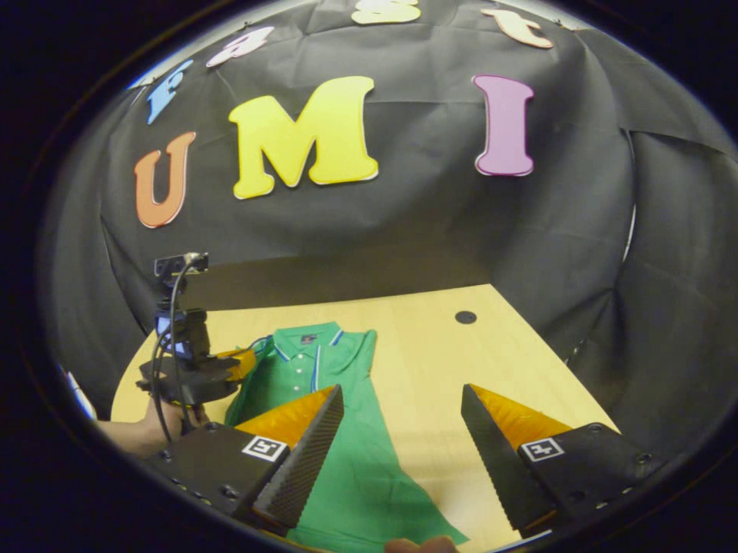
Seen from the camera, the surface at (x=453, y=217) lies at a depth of 52.7 cm.
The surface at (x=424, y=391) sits 37.5 cm from the camera.
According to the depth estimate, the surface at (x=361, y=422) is 32.7 cm from the camera.
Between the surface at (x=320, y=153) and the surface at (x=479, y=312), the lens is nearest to the surface at (x=320, y=153).
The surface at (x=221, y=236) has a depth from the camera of 54.5 cm.
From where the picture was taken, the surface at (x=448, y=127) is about 41.3 cm away.
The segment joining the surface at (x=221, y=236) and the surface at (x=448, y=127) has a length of 61.1 cm.
